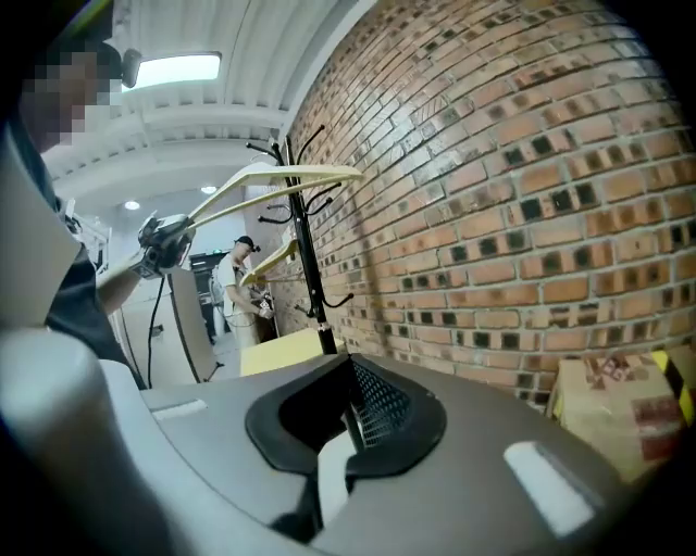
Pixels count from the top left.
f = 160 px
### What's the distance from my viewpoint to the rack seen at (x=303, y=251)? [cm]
That's 53.9 cm.

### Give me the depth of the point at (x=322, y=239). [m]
About 0.963 m from the camera.

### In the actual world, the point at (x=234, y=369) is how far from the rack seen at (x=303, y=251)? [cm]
315.8 cm or so.

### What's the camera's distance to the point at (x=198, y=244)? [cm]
Its depth is about 427.1 cm.

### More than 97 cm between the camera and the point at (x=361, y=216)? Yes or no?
No

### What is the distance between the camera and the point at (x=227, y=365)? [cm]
252.7 cm, roughly.

